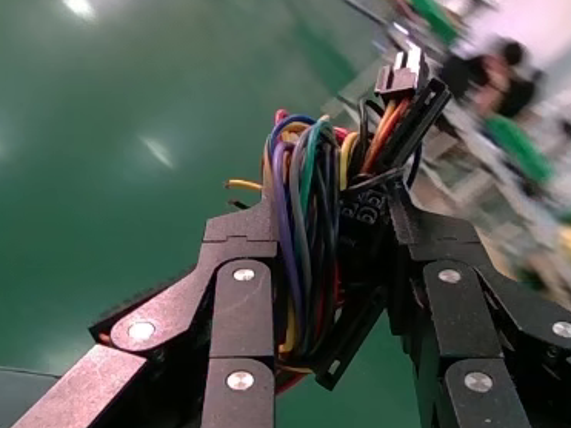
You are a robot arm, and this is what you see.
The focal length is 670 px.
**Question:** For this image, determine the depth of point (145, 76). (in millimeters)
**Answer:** 2876 millimeters

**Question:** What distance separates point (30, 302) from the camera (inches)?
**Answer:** 71.8 inches

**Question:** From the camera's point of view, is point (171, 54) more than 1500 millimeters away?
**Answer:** yep

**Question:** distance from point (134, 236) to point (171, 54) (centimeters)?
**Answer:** 118.7 centimeters

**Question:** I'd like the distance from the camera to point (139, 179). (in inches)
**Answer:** 97.4 inches

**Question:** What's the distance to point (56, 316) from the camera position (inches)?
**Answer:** 73.4 inches

